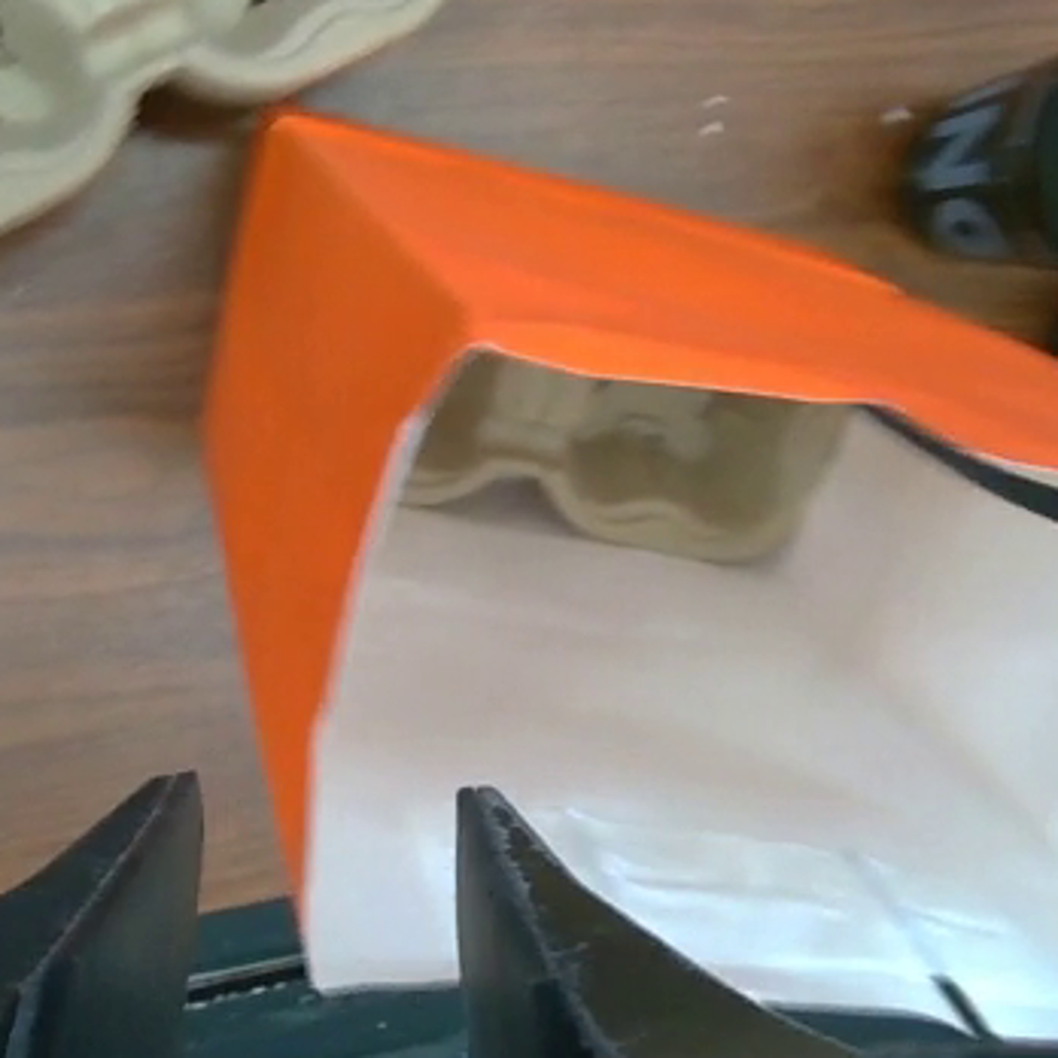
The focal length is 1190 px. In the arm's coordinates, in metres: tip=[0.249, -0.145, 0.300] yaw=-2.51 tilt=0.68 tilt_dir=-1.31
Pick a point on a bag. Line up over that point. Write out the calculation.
Bag: pixel (934, 743)
Where the gripper would land: (120, 511)
Offset right in the image ≈ 0.223 m
Offset up in the image ≈ -0.058 m
Image right, in the arm's axes = (cos(yaw), sin(yaw)) = (cos(-2.51), sin(-2.51)) = (-0.807, -0.590)
Image up, in the arm's axes = (-sin(yaw), cos(yaw)) = (0.590, -0.807)
Move = offset right × image right + offset up × image up = 0.223 × (-0.807, -0.590) + (-0.058) × (0.590, -0.807) = (-0.214, -0.085) m
Goal = tip + move = (0.249, -0.145) + (-0.214, -0.085) = (0.035, -0.230) m
Distance to move = √((-0.214)² + (-0.085)²) = 0.230 m
Lined up before the move (within 0.02 m)? 0.230 ≥ 0.02, so no
